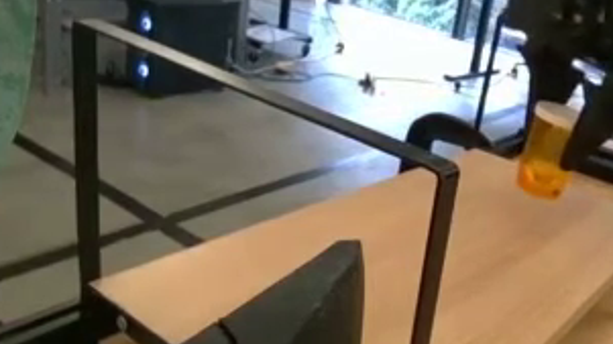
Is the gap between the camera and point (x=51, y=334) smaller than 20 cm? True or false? false
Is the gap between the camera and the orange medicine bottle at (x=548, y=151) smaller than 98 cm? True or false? true
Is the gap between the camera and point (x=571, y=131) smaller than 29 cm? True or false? false
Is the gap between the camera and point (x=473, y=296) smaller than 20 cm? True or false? false
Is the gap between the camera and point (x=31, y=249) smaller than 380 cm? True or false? true
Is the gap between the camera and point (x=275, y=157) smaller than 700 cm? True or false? true
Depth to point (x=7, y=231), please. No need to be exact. about 227 cm
